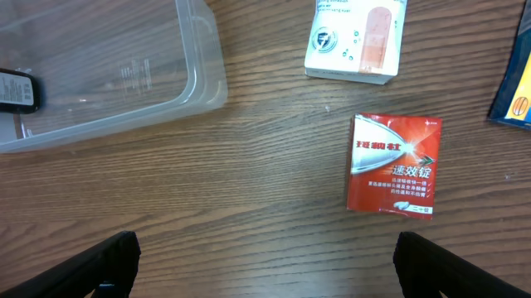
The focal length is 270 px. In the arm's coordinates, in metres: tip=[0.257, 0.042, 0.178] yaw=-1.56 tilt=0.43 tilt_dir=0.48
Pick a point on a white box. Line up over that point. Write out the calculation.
White box: at (353, 54)
Going straight down, the gripper lands at: (301, 173)
Offset right in the image ≈ 0.045 m
Offset up in the image ≈ 0.109 m
Image right, in the arm's axes = (cos(yaw), sin(yaw)) = (cos(-1.56), sin(-1.56)) = (0.011, -1.000)
Image up, in the arm's axes = (-sin(yaw), cos(yaw)) = (1.000, 0.011)
Move = offset right × image right + offset up × image up = 0.045 × (0.011, -1.000) + 0.109 × (1.000, 0.011) = (0.109, -0.044) m
New position = tip + move = (0.257, 0.042) + (0.109, -0.044) = (0.366, -0.002) m
Length of the move = √(0.109² + (-0.044)²) = 0.118 m
Lined up already (within 0.02 m)? 0.118 ≥ 0.02, so no
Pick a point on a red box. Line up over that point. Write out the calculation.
Red box: at (395, 141)
Going straight down, the gripper lands at: (301, 173)
Offset right in the image ≈ 0.081 m
Offset up in the image ≈ 0.034 m
Image right, in the arm's axes = (cos(yaw), sin(yaw)) = (cos(-1.56), sin(-1.56)) = (0.011, -1.000)
Image up, in the arm's axes = (-sin(yaw), cos(yaw)) = (1.000, 0.011)
Move = offset right × image right + offset up × image up = 0.081 × (0.011, -1.000) + 0.034 × (1.000, 0.011) = (0.035, -0.081) m
New position = tip + move = (0.257, 0.042) + (0.035, -0.081) = (0.292, -0.039) m
Length of the move = √(0.035² + (-0.081)²) = 0.088 m
Lined up already (within 0.02 m)? 0.088 ≥ 0.02, so no
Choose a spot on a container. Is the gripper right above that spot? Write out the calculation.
Container: at (120, 56)
Going straight down, the gripper lands at: (301, 173)
Offset right in the image ≈ -0.218 m
Offset up in the image ≈ 0.133 m
Image right, in the arm's axes = (cos(yaw), sin(yaw)) = (cos(-1.56), sin(-1.56)) = (0.011, -1.000)
Image up, in the arm's axes = (-sin(yaw), cos(yaw)) = (1.000, 0.011)
Move = offset right × image right + offset up × image up = -0.218 × (0.011, -1.000) + 0.133 × (1.000, 0.011) = (0.131, 0.219) m
New position = tip + move = (0.257, 0.042) + (0.131, 0.219) = (0.388, 0.261) m
Length of the move = √(0.131² + 0.219²) = 0.255 m
Lined up (within 0.02 m)? 0.255 ≥ 0.02, so no
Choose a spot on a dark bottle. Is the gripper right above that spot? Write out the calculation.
Dark bottle: at (19, 85)
Going straight down, the gripper lands at: (301, 173)
Offset right in the image ≈ -0.341 m
Offset up in the image ≈ 0.099 m
Image right, in the arm's axes = (cos(yaw), sin(yaw)) = (cos(-1.56), sin(-1.56)) = (0.011, -1.000)
Image up, in the arm's axes = (-sin(yaw), cos(yaw)) = (1.000, 0.011)
Move = offset right × image right + offset up × image up = -0.341 × (0.011, -1.000) + 0.099 × (1.000, 0.011) = (0.095, 0.342) m
New position = tip + move = (0.257, 0.042) + (0.095, 0.342) = (0.352, 0.384) m
Length of the move = √(0.095² + 0.342²) = 0.355 m
Lined up (within 0.02 m)? 0.355 ≥ 0.02, so no
